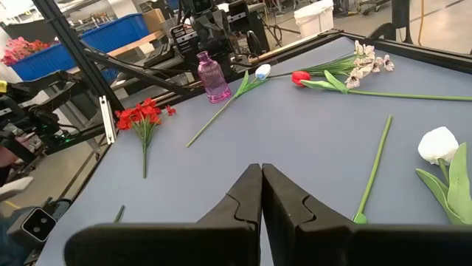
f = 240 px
Input: Give your best guess for how wide the purple vase is. Give it in cm. Roughly is fine.
Output: My estimate is 6 cm.
Input: Of the green stem at (441, 162) and the broad leaf at (459, 200), which one is farther from the camera?
Output: The green stem is the more distant one.
Input: how long the purple vase is, in cm? Roughly is fine.
Output: Roughly 13 cm.
Input: How far would I have to move to get from the green stem at (441, 162) to the purple vase at (210, 73) in a straight line, in cm? Roughly is fine.
Output: The distance is about 50 cm.
